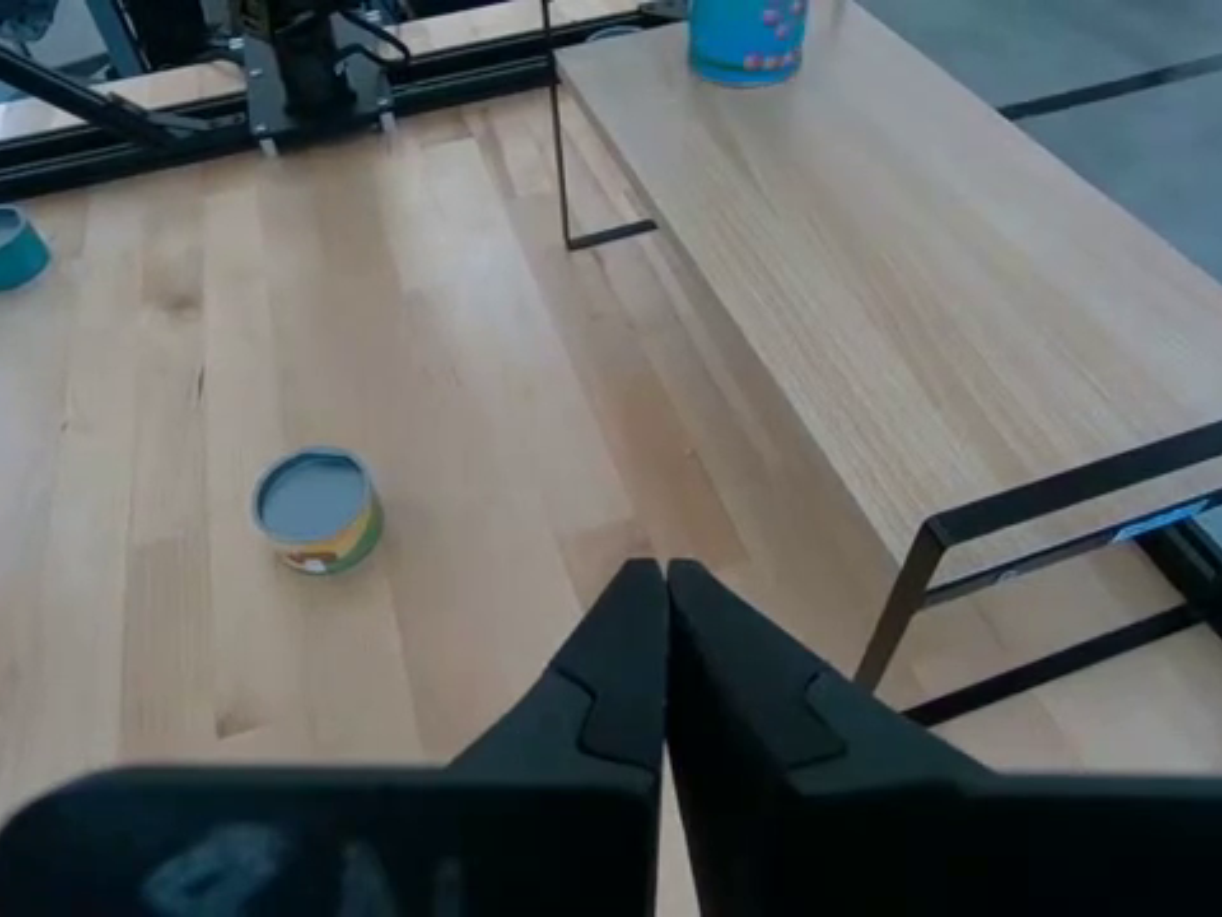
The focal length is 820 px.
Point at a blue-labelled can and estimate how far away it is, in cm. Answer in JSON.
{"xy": [747, 39], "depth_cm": 44.8}
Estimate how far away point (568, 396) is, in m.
0.53
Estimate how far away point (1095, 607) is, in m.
0.41
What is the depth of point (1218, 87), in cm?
238.3
